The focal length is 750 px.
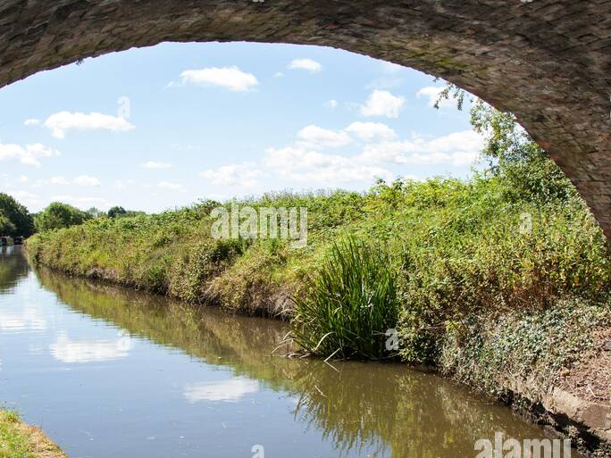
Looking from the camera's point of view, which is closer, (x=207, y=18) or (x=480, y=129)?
(x=207, y=18)

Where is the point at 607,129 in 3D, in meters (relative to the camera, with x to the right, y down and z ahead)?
(2.45, -0.80, 6.30)

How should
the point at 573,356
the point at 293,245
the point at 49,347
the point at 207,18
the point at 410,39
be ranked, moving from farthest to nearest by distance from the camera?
the point at 293,245 > the point at 49,347 > the point at 573,356 > the point at 410,39 > the point at 207,18

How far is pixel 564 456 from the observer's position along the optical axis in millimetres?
7982

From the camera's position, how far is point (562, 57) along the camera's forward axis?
5.54 m

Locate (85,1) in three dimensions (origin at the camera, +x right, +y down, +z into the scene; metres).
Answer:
(-1.11, -1.14, 3.76)

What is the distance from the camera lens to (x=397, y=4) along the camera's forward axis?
16.2 feet

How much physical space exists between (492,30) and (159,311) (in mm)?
16814

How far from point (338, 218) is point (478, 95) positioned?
14.5m

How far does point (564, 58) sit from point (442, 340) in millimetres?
6532

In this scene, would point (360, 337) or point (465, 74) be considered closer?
point (465, 74)

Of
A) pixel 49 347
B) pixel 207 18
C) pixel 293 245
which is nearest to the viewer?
pixel 207 18

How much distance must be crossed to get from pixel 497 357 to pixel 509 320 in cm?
51

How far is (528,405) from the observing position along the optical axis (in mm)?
9074

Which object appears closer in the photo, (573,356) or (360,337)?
(573,356)

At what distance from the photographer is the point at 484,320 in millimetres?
10382

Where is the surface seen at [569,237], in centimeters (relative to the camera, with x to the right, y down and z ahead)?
(323, 11, 940)

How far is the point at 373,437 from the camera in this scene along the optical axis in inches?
346

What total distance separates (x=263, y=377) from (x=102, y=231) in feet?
92.5

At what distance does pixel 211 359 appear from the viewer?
13.3 m

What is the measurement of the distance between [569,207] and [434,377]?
314 centimetres

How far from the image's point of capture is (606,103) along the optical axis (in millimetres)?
5979

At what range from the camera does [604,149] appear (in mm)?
6582
